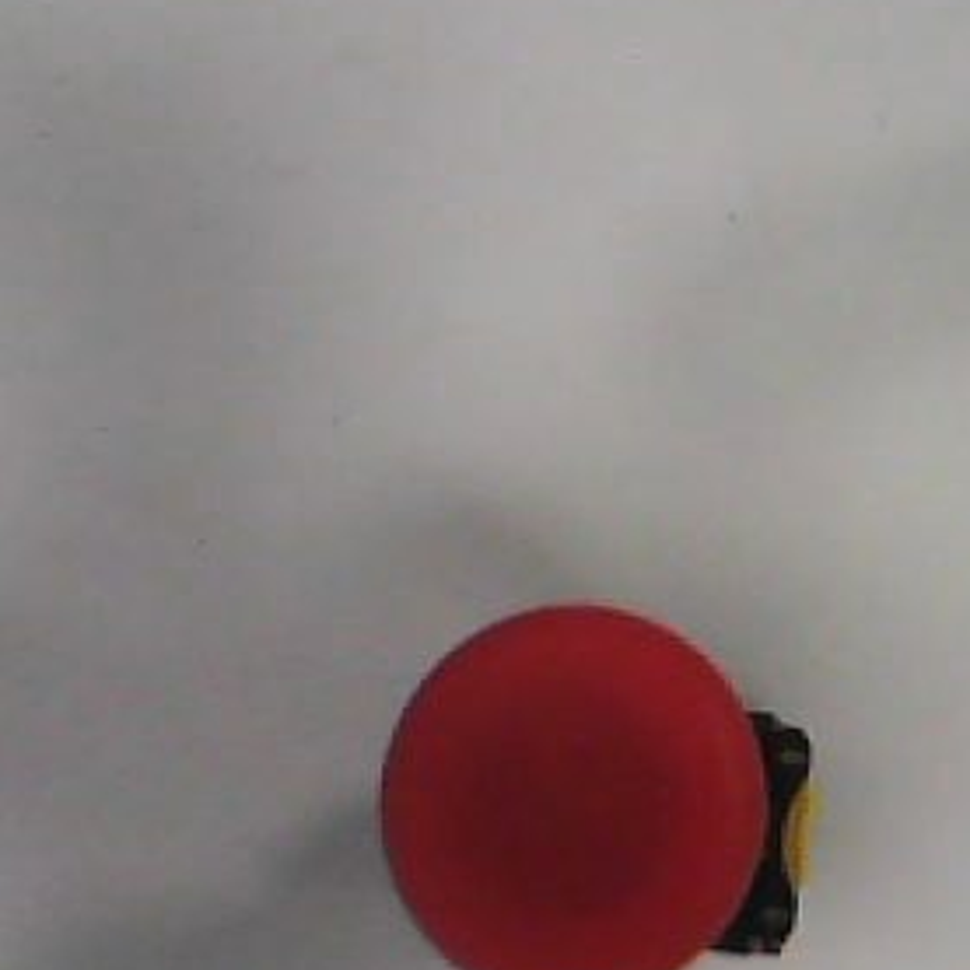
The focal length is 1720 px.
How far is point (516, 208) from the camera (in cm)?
27.3
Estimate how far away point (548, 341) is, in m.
0.270
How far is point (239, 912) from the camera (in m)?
0.259
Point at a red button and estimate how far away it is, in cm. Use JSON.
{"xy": [572, 782], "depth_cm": 17.5}
